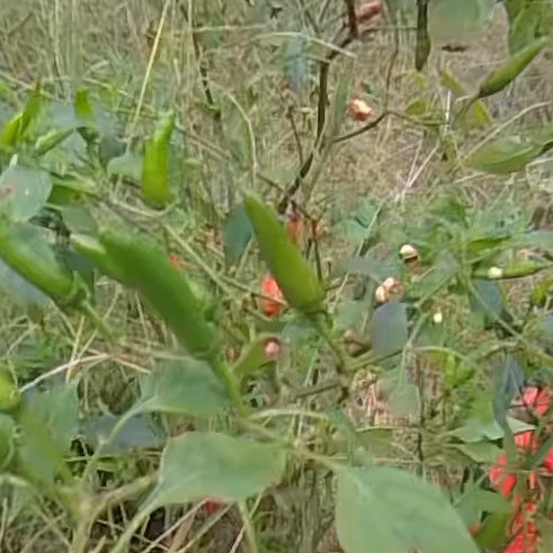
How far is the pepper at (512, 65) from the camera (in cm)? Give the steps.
Edge pixels: (478, 98), (544, 38)
Real span ≈ 5.1 cm
Span in the image = √((544 − 478)² + (98 − 38)²) = 89 px
Focal length ≈ 650 px
Depth = focal length × real span / span in the image = 650 × 5.1 / 89 = 37.2 cm
